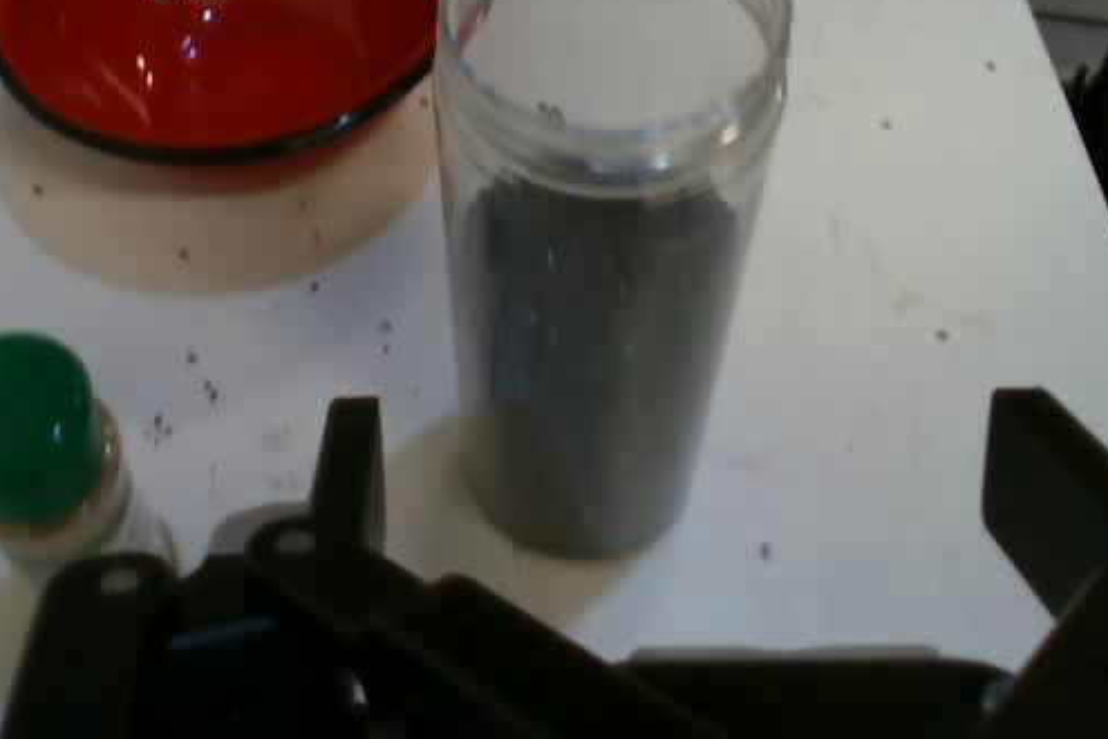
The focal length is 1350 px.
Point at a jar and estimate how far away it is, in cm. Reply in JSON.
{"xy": [614, 225], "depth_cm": 23.5}
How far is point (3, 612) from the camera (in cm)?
36.3
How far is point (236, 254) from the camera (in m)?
0.426
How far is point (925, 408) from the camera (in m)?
0.378
